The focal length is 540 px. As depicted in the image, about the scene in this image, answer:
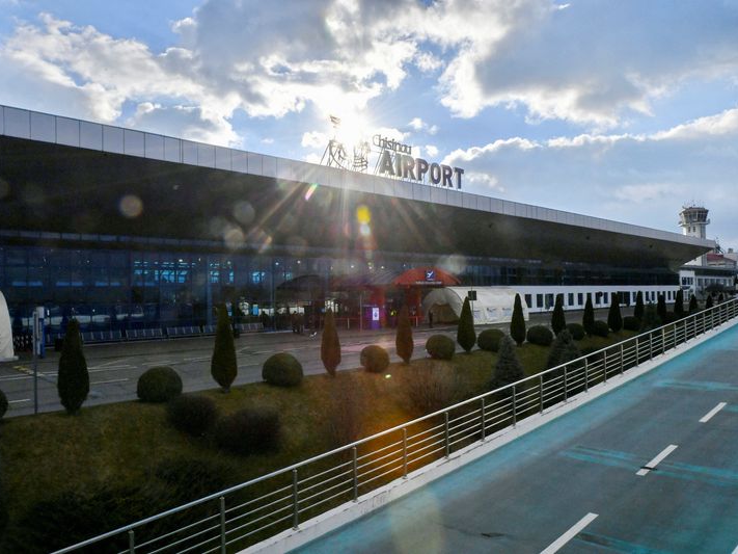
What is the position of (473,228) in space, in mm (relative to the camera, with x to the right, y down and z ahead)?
(9153, -4269, 47634)

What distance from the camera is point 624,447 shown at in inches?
499

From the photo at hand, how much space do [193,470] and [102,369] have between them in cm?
1531

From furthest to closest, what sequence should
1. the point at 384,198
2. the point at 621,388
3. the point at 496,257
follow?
1. the point at 496,257
2. the point at 384,198
3. the point at 621,388

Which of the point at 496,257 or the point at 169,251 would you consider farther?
the point at 496,257

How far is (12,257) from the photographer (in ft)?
111

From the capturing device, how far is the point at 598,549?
26.5ft

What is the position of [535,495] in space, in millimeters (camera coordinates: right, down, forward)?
(3099, 4072, 10198)

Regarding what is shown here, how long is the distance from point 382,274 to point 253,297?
38.0ft

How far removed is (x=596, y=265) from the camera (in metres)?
76.3

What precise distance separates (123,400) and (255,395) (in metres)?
4.48

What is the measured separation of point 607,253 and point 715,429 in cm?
6089

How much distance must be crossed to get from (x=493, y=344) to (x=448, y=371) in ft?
28.0

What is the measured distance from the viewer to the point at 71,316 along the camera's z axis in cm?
3567

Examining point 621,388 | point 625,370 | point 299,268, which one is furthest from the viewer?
point 299,268

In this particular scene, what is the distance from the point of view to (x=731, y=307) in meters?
36.3

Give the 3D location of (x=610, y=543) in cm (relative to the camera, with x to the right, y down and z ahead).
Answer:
(365, 401, 827)

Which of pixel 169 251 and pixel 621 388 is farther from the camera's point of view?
pixel 169 251

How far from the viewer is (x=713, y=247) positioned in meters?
76.6

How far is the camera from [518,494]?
10.3 meters

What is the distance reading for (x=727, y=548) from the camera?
26.6 ft

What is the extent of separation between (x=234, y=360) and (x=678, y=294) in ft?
153

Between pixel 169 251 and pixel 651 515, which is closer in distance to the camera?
pixel 651 515
